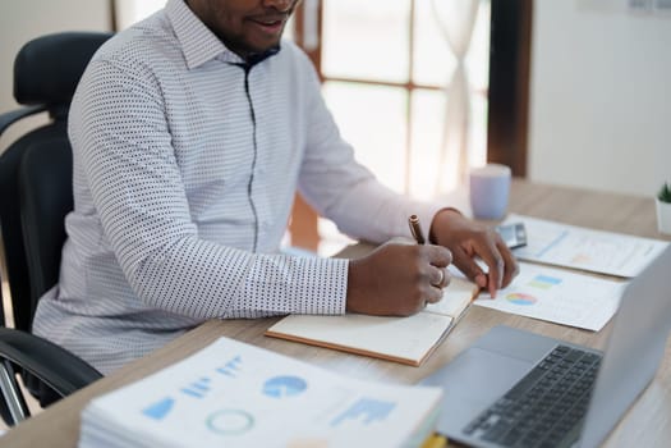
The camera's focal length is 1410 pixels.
Set the gripper width for the white coffee mug at (490, 191): how wide is it in feet?
Something like 0.2 feet.
How far is it from the paper with bar chart at (586, 247) over to the paper with pie chart at (559, 297) in feet?
Estimated: 0.8 feet.
